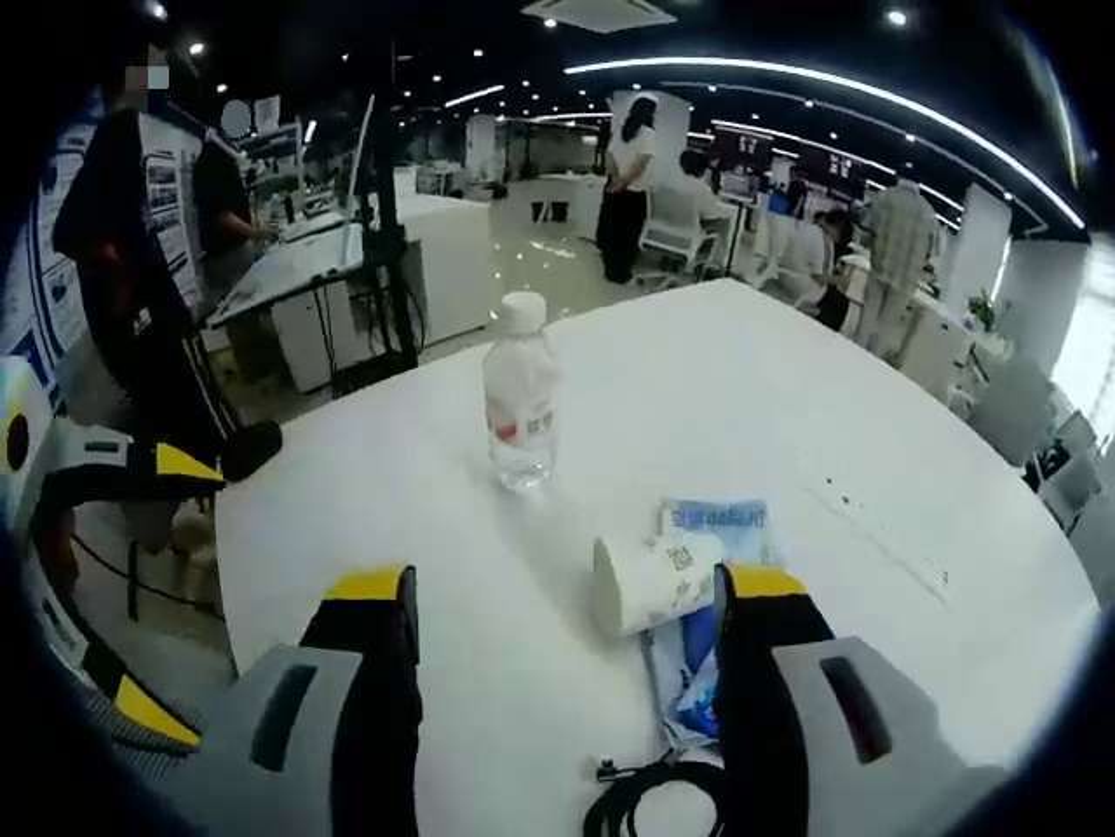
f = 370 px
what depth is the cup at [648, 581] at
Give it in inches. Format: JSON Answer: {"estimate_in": 7.9}
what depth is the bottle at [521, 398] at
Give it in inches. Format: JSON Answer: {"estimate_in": 10.3}
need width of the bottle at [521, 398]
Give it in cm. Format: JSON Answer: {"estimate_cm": 5.5}
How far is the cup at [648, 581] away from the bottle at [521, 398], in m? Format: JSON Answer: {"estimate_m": 0.151}
